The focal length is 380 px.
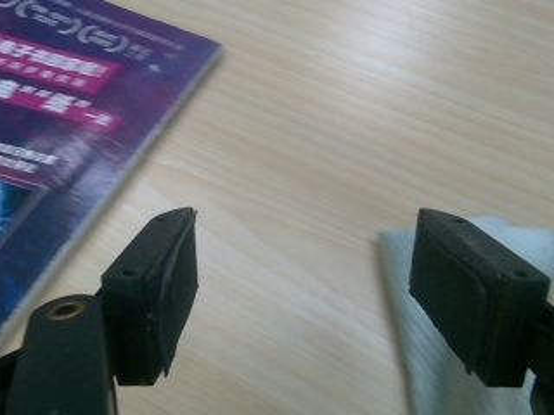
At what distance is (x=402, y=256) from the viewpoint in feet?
0.55

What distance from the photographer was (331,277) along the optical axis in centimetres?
16.6

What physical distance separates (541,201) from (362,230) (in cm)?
9.4

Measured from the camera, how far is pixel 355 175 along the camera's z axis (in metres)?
0.19

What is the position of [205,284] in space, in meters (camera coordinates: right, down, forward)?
(-0.031, 0.033, 0.162)

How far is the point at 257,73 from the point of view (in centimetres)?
21.7

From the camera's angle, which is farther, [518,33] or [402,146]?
[518,33]

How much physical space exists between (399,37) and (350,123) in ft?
0.25

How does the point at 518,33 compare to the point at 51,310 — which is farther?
the point at 518,33

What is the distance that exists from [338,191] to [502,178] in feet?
0.28

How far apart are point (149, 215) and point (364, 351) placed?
112mm

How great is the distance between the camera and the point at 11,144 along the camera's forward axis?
178mm

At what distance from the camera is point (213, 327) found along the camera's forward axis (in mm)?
154

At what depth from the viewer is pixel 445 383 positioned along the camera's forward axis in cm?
14.7

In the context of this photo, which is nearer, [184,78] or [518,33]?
[184,78]

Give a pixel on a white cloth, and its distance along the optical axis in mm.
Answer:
[431, 344], 152 mm

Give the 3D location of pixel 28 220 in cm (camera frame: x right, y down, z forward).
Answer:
(-10.9, 0.6, 16.1)

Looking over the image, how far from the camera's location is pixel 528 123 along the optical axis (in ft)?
0.69
